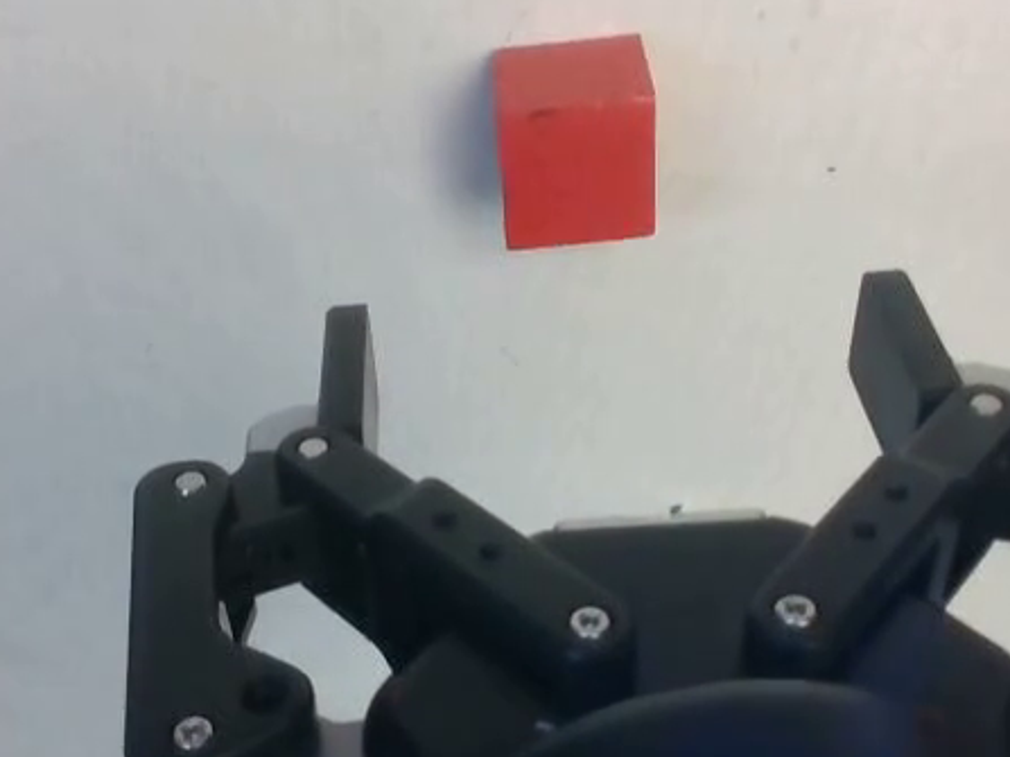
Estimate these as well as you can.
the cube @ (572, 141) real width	4.8 centimetres
